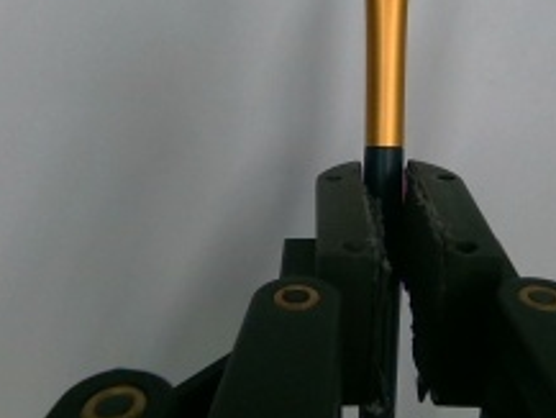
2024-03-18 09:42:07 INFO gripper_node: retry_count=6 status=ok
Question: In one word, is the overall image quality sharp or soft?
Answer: Soft

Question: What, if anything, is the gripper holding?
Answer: The gripper is holding a slender, upright rod-like object between its jaws.

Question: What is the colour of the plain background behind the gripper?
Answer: Light grey

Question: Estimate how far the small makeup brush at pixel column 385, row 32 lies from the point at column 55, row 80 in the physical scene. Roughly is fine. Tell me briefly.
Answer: Looks like 4 inches.

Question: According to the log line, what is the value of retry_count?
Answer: 6

